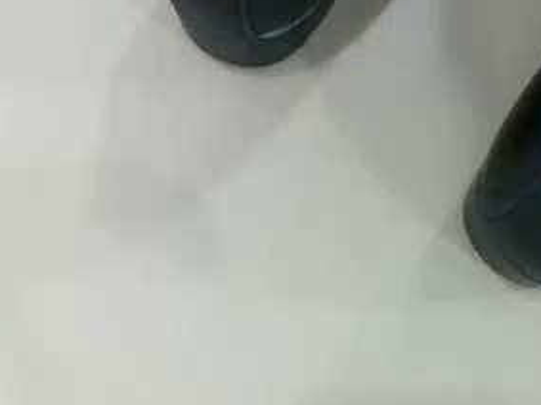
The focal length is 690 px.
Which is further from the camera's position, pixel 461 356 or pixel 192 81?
pixel 192 81

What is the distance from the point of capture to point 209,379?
253 mm

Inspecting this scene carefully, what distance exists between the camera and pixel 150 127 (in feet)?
0.912

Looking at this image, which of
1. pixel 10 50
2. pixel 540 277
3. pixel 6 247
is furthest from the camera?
pixel 10 50

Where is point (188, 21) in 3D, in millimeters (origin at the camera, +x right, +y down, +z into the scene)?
(-34, -71, 268)

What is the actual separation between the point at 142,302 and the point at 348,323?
7.9 cm

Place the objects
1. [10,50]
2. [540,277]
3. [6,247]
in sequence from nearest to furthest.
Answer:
[540,277] < [6,247] < [10,50]

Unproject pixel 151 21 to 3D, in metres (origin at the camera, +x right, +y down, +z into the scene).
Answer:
(-0.052, -0.078, 0.290)

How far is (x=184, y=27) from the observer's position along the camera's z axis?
10.92 inches

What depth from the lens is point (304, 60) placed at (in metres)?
0.285

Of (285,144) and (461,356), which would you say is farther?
(285,144)

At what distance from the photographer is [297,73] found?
0.283m

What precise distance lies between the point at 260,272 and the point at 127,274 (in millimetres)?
52

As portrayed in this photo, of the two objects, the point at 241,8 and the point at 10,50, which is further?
the point at 10,50

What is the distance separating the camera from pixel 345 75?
28.3cm

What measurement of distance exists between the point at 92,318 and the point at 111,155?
0.065m

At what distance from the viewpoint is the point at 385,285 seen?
0.858ft

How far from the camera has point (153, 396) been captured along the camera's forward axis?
252 mm

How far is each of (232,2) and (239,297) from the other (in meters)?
0.109

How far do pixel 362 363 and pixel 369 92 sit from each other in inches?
4.32

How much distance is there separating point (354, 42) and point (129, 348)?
0.154 meters

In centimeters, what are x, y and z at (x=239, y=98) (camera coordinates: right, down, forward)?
(-1.3, -4.2, 28.1)

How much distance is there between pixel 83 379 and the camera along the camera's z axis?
0.832 feet
